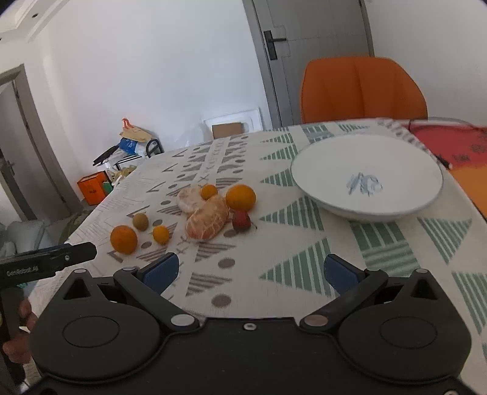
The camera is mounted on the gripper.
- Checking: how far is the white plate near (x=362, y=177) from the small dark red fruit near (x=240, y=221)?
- My estimate is 18 centimeters.
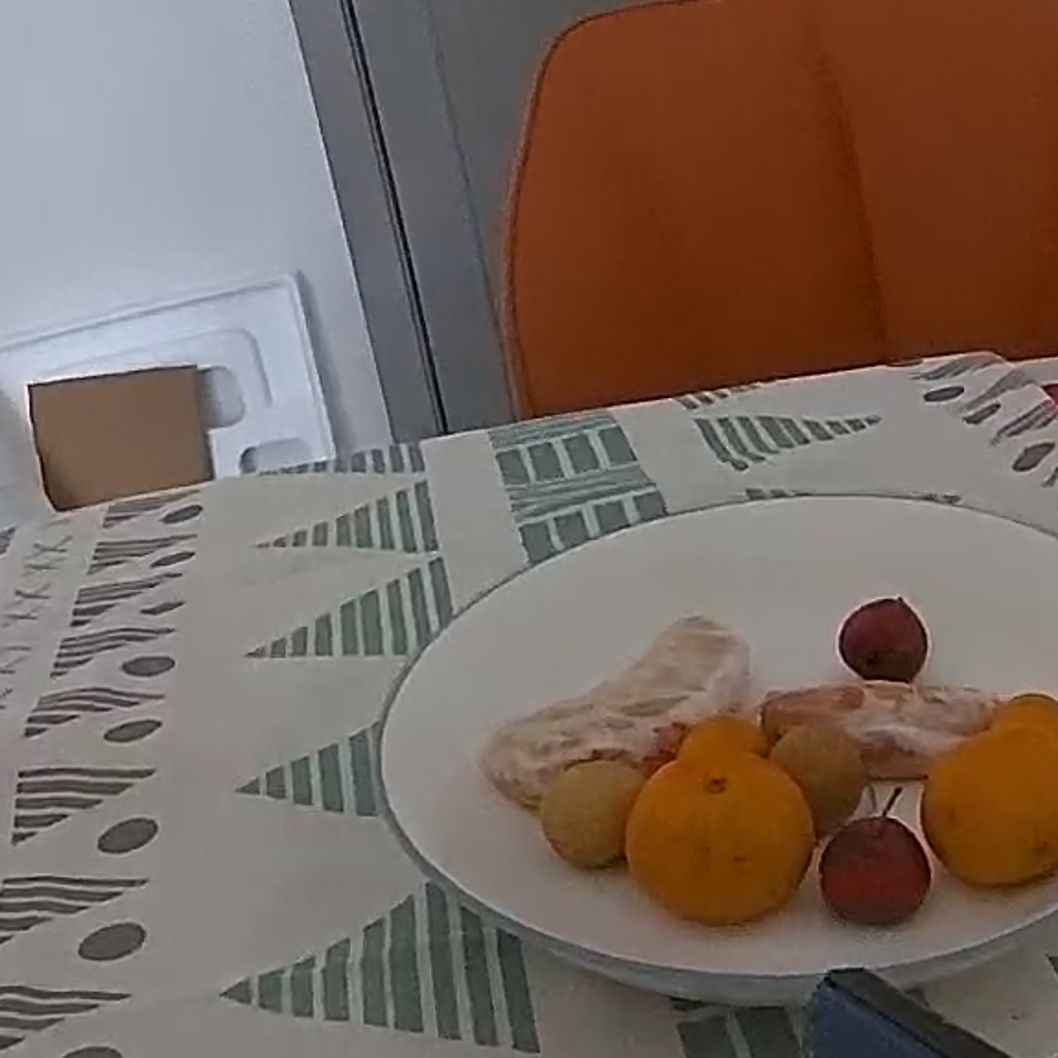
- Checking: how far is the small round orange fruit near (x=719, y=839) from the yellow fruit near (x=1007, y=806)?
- My estimate is 6 centimeters.
